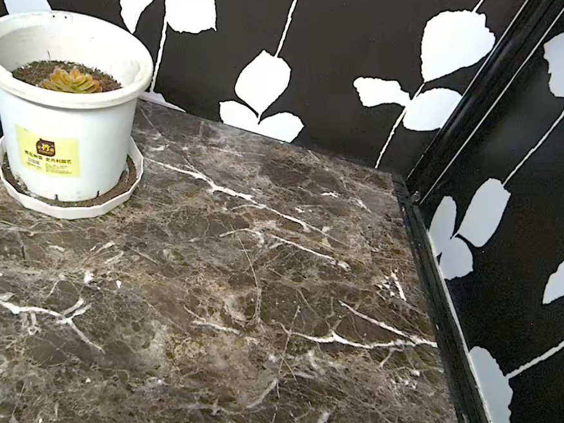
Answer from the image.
Q: Not the length, the width: how wide is the round white pot at (66, 131)? Give it in centimeters. Digits only.
A: 15.2
Q: please estimate depth for the round white pot at (66, 131)
Give it in centimeters. Digits only.
A: 41.7
